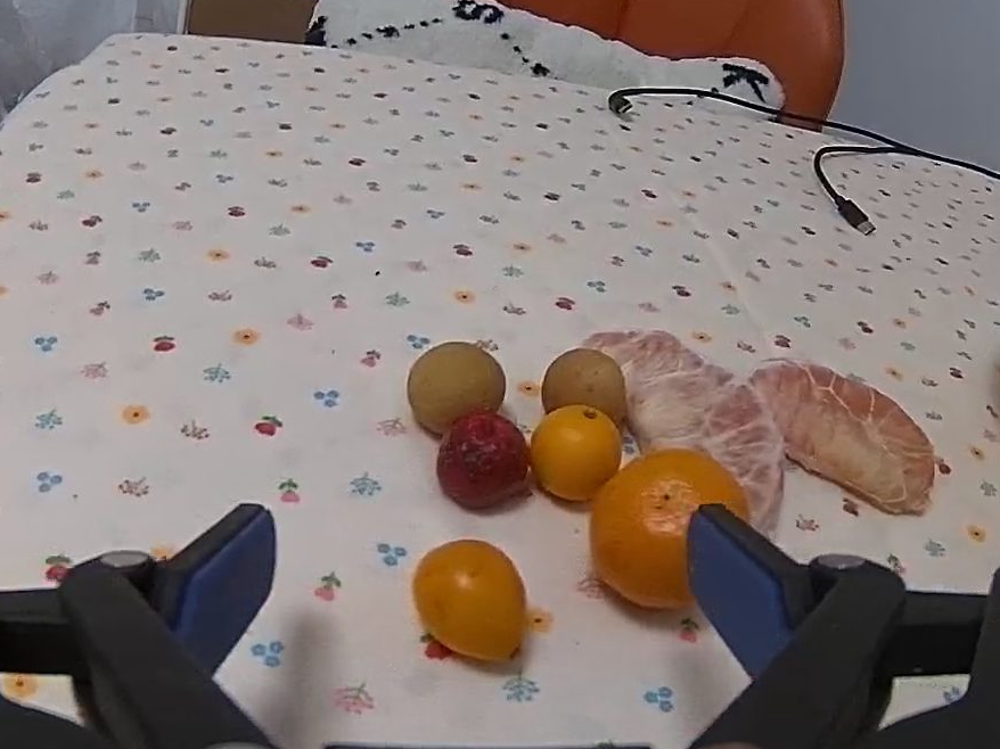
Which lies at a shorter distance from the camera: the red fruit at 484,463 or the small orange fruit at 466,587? The small orange fruit
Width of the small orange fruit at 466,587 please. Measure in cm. Around 2.3 centimetres
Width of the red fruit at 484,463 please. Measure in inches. Around 0.9 inches
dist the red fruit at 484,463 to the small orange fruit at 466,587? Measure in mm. Around 42 millimetres
